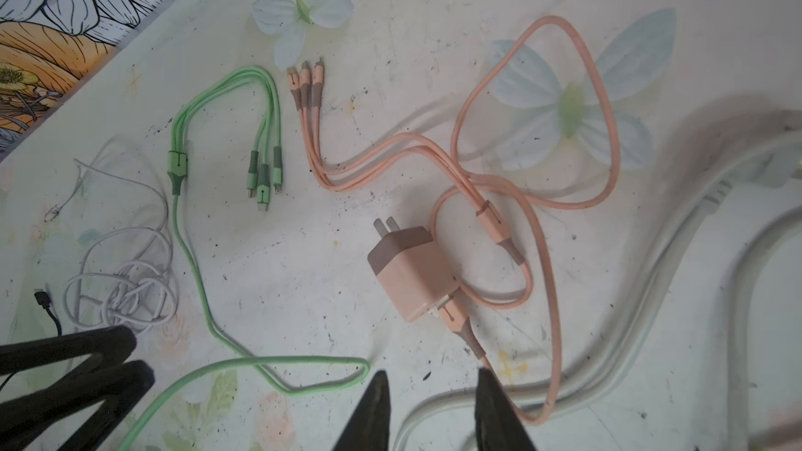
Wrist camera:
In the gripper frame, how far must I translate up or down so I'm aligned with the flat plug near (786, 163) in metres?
0.045 m up.
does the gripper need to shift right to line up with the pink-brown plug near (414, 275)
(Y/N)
N.
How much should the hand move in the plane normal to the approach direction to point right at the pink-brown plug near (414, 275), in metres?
0.012 m left; 0.022 m down.
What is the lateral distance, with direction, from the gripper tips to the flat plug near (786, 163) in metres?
0.150 m right.
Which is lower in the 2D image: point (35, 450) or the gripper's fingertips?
Point (35, 450).
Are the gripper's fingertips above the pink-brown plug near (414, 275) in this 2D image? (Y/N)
N.
